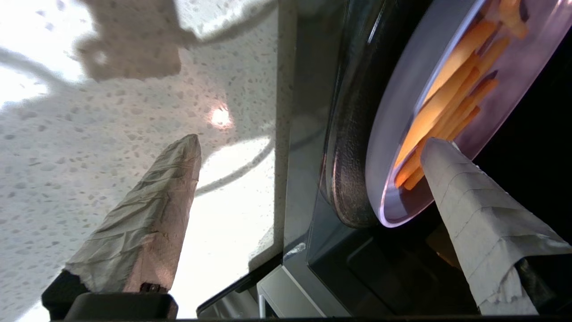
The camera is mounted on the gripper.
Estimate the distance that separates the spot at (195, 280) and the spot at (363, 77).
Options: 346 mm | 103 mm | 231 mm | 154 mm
231 mm
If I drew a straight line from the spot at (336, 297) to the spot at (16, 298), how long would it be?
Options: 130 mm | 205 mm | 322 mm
205 mm
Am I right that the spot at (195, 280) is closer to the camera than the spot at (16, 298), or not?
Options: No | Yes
No
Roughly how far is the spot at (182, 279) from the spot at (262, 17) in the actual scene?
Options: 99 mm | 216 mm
216 mm
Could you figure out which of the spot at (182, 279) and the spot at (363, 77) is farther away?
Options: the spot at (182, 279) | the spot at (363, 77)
the spot at (182, 279)
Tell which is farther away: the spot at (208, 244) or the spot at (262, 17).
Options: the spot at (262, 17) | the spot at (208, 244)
the spot at (208, 244)
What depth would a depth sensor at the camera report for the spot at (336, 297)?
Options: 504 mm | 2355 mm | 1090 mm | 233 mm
233 mm
